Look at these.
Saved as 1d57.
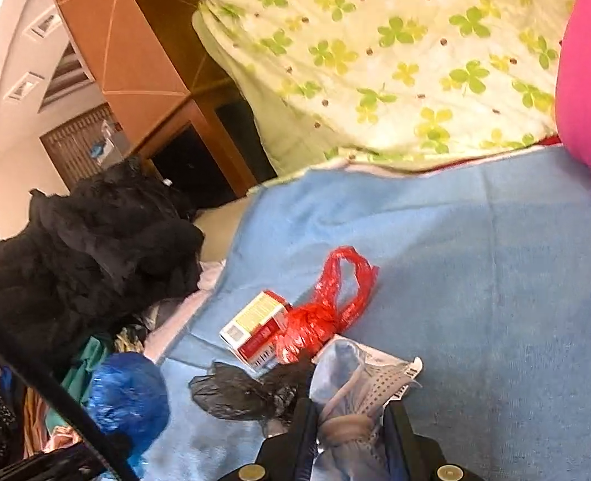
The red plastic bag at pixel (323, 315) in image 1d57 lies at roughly 318 millimeters from the camera.
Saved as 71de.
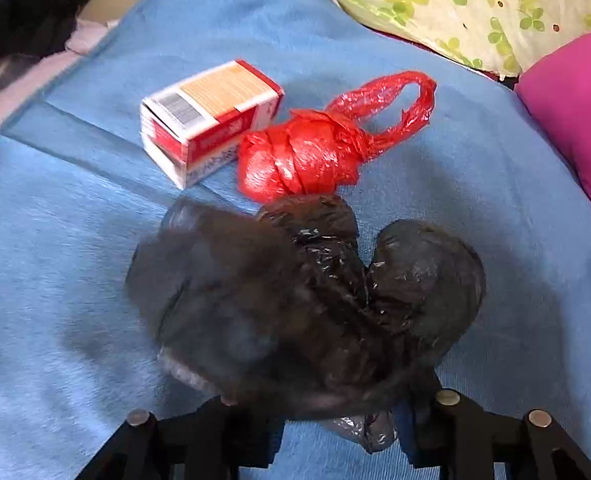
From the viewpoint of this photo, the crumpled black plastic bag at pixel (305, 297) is 76 millimeters away.
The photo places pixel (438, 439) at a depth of 61 millimeters.
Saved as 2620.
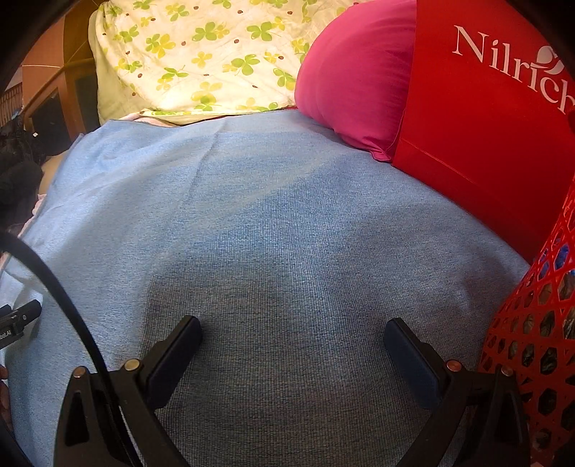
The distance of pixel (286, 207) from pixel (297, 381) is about 125 millimeters.
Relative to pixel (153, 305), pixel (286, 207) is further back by 56 millimeters.
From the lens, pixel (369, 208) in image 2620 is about 177 millimeters away.
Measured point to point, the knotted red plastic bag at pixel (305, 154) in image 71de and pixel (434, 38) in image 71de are 606 millimeters apart.
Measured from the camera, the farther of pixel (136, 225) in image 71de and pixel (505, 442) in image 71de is pixel (136, 225) in image 71de.
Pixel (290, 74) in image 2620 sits 543 millimeters from the camera.
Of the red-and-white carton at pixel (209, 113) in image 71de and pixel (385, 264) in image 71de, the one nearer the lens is pixel (385, 264) in image 71de.
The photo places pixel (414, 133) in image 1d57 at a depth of 734 millimeters.
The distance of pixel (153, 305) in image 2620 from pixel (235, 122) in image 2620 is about 417 millimeters.
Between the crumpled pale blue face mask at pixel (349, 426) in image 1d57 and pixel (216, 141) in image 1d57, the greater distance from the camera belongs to pixel (216, 141) in image 1d57.
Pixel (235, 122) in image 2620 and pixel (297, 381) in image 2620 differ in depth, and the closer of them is pixel (297, 381) in image 2620.
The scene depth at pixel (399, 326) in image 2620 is 90 millimeters.
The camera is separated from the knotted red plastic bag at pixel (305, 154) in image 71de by 164 millimeters.
